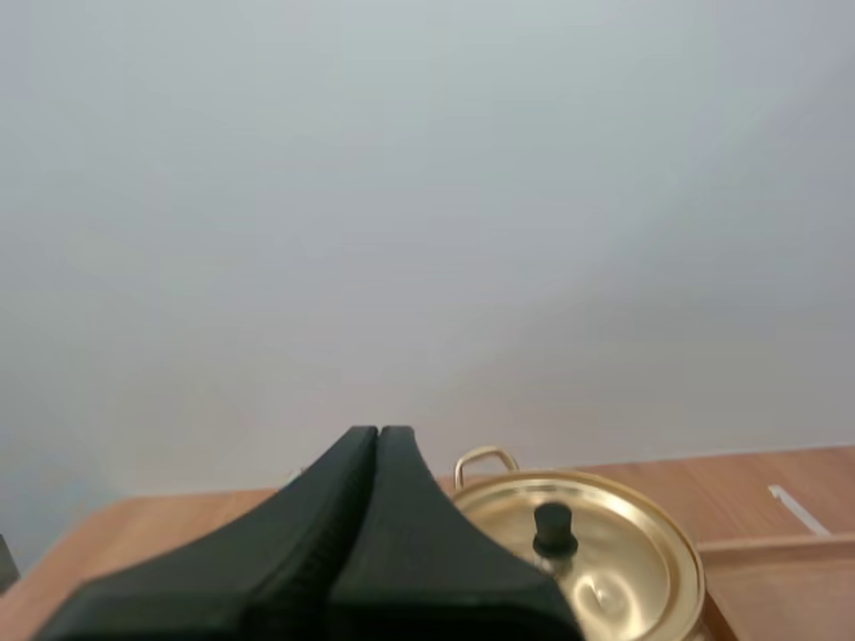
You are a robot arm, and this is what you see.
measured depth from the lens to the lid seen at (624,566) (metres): 0.30
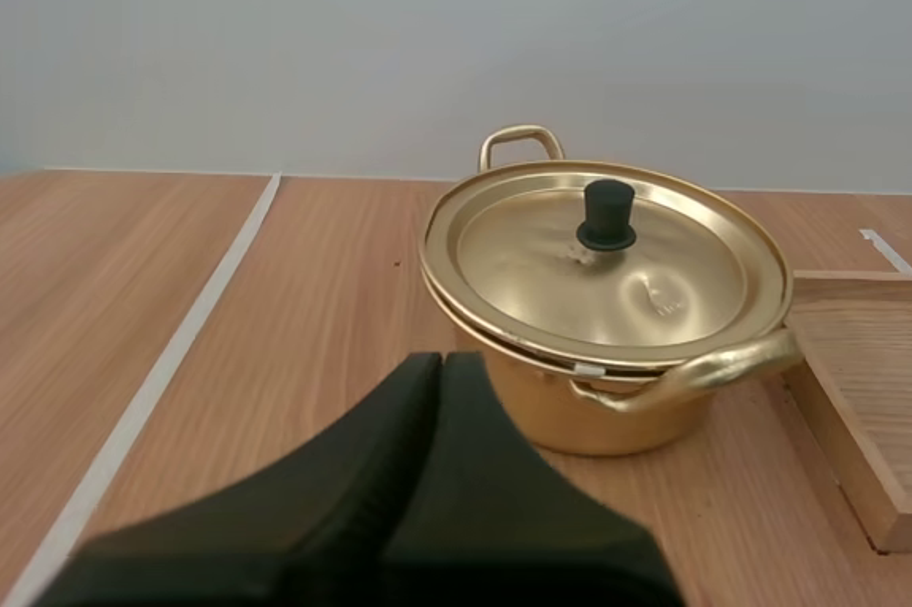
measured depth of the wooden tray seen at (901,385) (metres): 0.31
